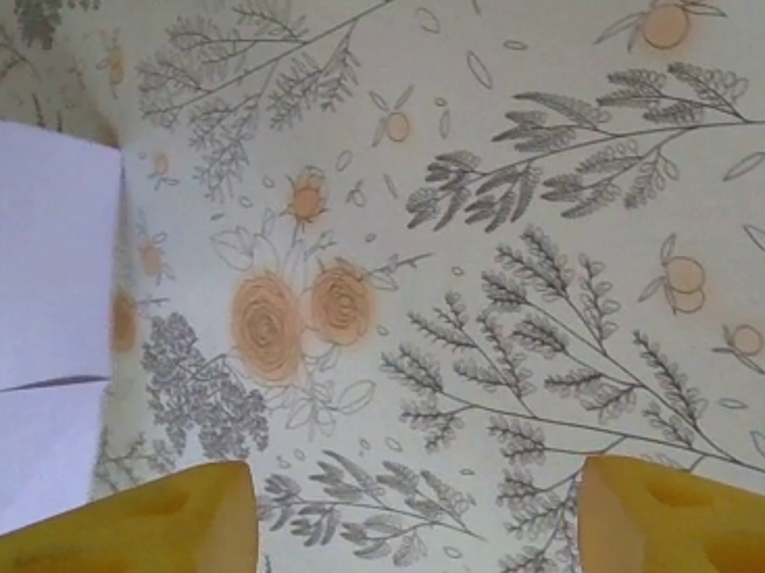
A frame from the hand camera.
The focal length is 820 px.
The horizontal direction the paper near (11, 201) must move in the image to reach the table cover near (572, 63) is right.
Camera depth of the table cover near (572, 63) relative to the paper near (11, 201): closer.
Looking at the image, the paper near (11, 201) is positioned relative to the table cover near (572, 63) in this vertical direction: down.
